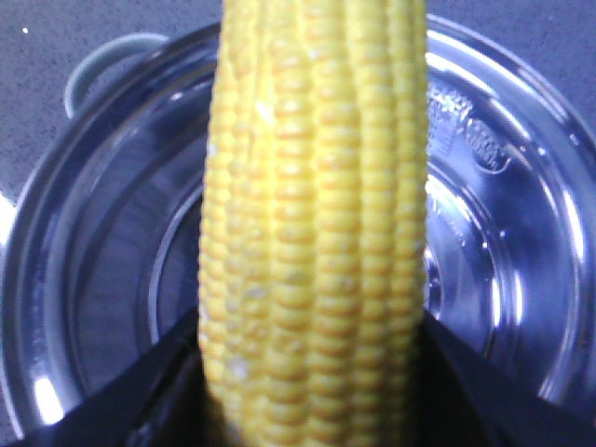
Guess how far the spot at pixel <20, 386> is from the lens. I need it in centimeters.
approx. 16 cm
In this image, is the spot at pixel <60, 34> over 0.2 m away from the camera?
yes
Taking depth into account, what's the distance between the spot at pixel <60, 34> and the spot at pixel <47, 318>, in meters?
approx. 0.27 m
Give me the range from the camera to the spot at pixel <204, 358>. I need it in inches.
approx. 3 in
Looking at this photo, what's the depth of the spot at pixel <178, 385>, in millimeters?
approx. 79 mm
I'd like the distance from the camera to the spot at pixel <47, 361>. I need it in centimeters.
approx. 16 cm
